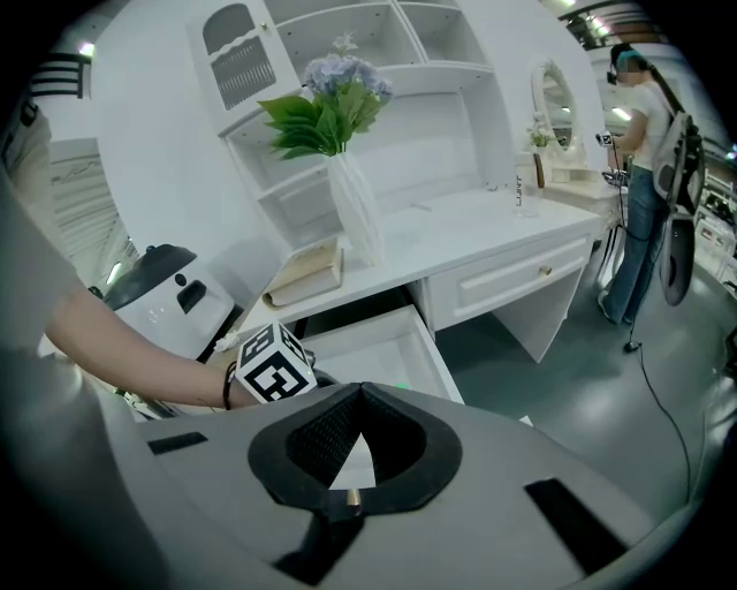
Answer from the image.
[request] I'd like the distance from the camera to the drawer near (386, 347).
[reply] The camera is 16.5 in from the drawer near (386, 347).
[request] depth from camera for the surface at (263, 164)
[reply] 22.7 in.
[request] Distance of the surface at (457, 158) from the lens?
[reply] It's roughly 25.7 in from the lens.
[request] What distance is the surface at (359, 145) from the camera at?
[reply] I'd estimate 24.3 in.
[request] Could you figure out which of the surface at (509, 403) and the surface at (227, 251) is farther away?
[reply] The surface at (227, 251) is further away.
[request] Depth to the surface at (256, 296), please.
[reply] Roughly 27.5 in from the viewpoint.
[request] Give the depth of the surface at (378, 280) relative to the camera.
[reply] Roughly 11.6 in.
